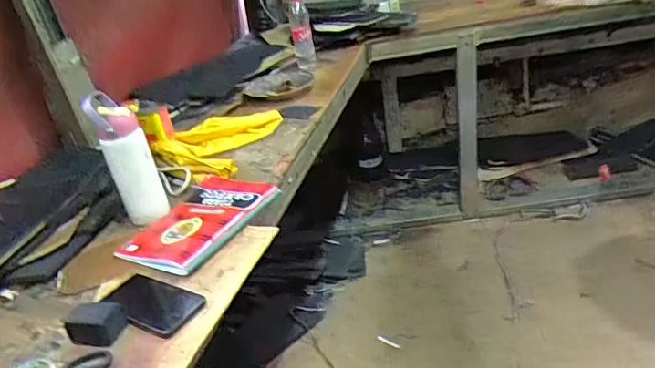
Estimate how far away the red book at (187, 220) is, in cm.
91.0
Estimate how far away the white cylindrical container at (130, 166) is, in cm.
92.8
